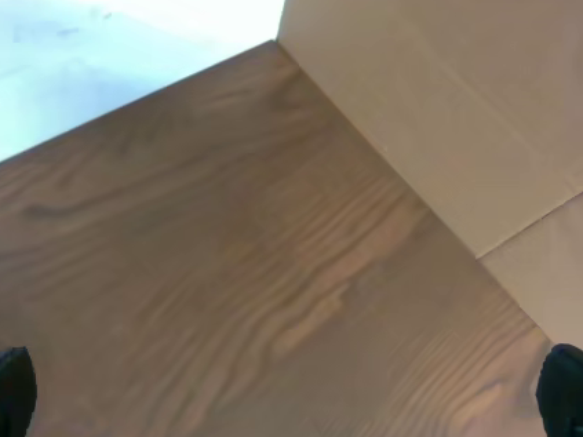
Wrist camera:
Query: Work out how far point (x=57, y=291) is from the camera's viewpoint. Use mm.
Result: 447 millimetres
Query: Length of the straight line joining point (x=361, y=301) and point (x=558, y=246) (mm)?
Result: 205 millimetres
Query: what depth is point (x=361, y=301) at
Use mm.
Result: 497 millimetres
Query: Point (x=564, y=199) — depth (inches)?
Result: 15.8 inches
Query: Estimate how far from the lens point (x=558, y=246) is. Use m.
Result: 0.432 metres
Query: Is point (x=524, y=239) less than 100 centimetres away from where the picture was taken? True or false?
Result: true
